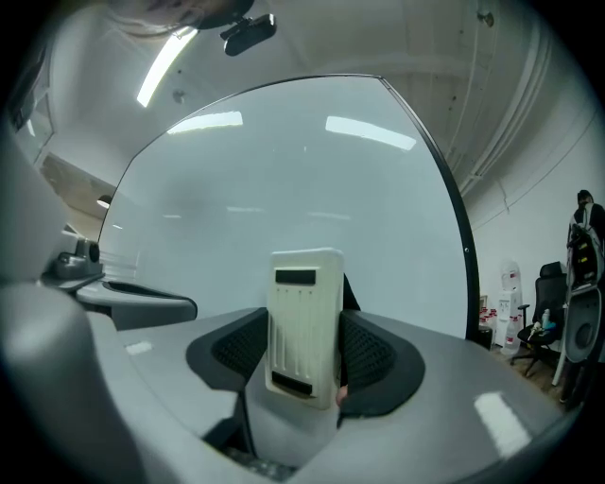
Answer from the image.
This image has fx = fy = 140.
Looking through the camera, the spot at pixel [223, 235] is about 198 mm away.
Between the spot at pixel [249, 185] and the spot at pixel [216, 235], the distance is 95 mm.
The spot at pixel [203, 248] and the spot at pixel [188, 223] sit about 63 mm from each other.
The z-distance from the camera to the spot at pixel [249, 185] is 217 mm.
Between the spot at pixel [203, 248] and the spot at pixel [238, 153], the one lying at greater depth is the spot at pixel [238, 153].
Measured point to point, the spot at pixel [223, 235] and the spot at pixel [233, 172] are 118 mm apart.
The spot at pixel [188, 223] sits 210 mm from the camera.
